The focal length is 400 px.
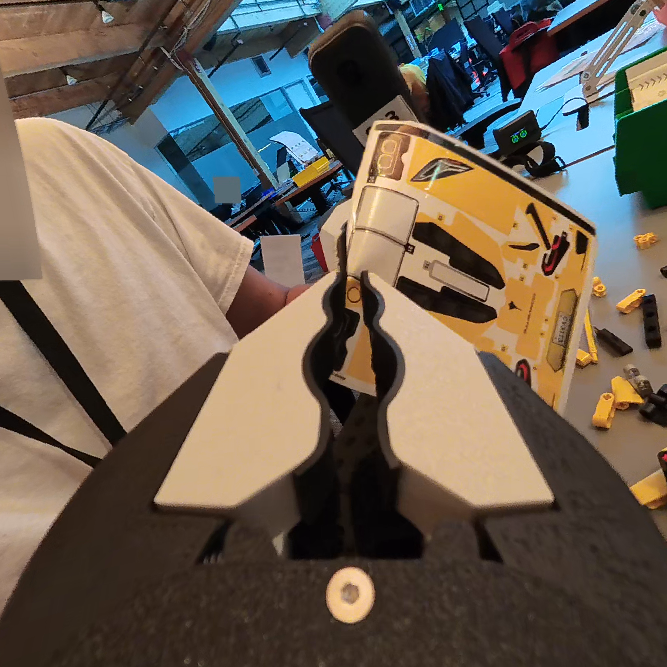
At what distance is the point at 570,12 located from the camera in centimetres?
211.9

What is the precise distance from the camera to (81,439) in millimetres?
287

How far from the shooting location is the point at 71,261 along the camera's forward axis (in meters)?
0.303

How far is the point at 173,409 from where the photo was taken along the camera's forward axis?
8.4cm

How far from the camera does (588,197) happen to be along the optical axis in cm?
47.5

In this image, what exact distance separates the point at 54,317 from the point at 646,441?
0.386 meters

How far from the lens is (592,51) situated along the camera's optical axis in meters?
1.173

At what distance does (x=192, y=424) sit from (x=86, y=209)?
1.027ft

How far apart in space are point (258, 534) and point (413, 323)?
0.063 m

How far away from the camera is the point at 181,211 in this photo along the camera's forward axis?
0.396 meters

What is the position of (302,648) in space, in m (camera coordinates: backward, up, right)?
(-0.047, -0.035, -0.003)

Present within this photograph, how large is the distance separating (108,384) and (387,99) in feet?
0.904

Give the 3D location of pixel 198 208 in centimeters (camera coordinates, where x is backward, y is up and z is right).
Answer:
(-41.1, 12.7, -13.6)

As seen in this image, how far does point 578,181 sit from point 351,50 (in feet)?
1.475

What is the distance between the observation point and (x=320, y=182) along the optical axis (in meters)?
3.506

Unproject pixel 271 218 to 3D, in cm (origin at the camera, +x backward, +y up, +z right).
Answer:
(-486.1, 139.4, -73.7)

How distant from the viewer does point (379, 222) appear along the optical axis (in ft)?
0.490

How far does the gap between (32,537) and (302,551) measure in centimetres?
15.7
